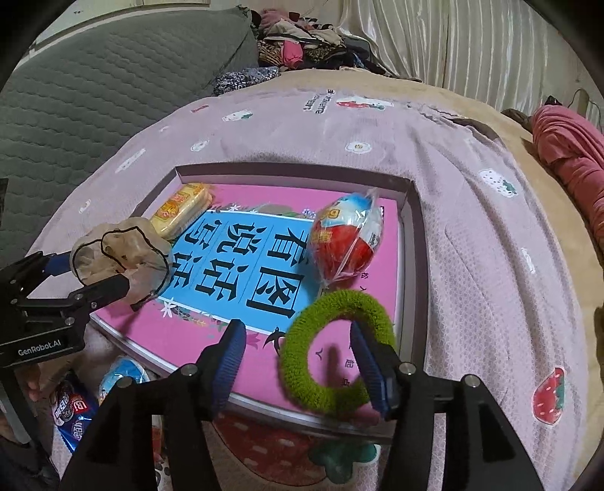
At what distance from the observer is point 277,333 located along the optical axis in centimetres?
15.9

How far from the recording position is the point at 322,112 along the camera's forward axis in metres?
0.39

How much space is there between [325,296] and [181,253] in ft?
0.50

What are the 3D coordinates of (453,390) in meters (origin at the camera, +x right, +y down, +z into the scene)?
(0.058, 0.048, 0.064)

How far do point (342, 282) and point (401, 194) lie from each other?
4.72 inches

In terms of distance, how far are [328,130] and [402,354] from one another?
34.3 cm

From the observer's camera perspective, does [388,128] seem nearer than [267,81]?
Yes

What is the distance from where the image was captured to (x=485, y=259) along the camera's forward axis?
17.0cm

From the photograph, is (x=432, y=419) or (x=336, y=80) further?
(x=336, y=80)

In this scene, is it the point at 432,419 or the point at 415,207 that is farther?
the point at 415,207

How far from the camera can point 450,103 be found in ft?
1.92

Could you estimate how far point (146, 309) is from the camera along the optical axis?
17.7 cm

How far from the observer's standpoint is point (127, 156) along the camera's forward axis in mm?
401

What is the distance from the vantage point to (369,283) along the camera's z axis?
174mm

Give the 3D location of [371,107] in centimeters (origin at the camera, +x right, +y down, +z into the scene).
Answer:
(16.1, -35.6, 41.9)

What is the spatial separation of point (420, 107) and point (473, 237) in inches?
19.17

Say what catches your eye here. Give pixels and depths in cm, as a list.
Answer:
- wrapped red egg (345, 242): 14.4 cm
- green scrunchie (336, 348): 14.8 cm
- pink book (264, 264): 19.5 cm

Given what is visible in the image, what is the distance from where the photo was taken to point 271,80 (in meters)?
0.87
